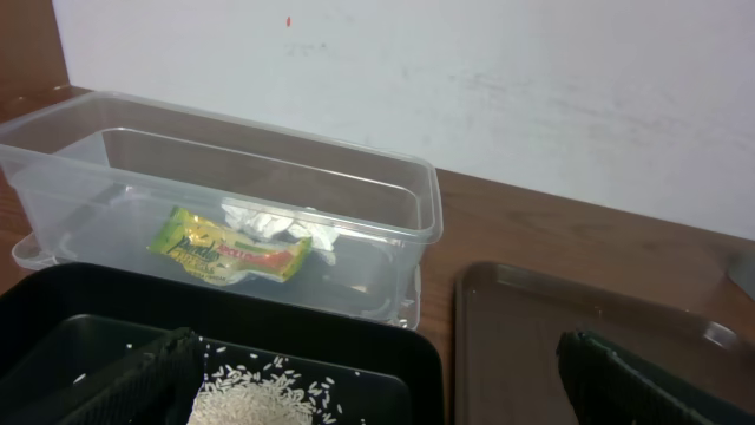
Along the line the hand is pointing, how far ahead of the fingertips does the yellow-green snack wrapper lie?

It's 16.9 centimeters.

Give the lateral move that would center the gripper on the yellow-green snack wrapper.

It's 12.1 centimeters to the left.

